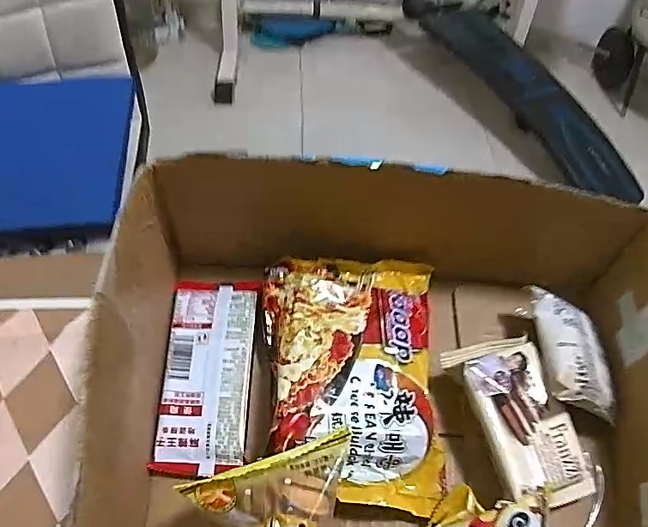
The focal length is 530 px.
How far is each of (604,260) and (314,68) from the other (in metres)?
1.603

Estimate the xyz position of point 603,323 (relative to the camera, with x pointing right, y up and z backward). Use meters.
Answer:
(0.219, -0.034, -0.370)

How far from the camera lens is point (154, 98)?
165.2cm

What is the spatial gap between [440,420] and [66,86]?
31.57 inches

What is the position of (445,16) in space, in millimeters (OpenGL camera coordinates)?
(438, 882, -1681)

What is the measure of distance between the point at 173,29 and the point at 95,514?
6.550 ft

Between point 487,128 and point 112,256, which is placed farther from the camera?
point 487,128

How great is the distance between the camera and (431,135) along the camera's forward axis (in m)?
1.634

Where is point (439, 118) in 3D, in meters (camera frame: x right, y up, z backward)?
(0.384, 0.491, -1.688)

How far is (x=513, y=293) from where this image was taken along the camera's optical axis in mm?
395

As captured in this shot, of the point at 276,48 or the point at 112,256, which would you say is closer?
the point at 112,256

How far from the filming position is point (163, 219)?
1.079ft

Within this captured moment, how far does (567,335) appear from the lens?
1.074ft

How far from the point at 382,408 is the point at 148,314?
152 millimetres

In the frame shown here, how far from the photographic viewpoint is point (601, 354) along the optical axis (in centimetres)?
34.6

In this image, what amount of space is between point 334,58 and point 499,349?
1711 millimetres

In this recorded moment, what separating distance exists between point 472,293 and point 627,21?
2.218m

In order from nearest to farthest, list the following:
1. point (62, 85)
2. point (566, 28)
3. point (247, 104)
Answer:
1. point (62, 85)
2. point (247, 104)
3. point (566, 28)

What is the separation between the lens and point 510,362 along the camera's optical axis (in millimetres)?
326

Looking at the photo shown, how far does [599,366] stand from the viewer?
332 mm

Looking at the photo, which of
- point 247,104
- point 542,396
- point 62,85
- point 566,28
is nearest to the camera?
point 542,396

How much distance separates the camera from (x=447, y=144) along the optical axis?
1.615 m

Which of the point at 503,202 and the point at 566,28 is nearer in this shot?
the point at 503,202
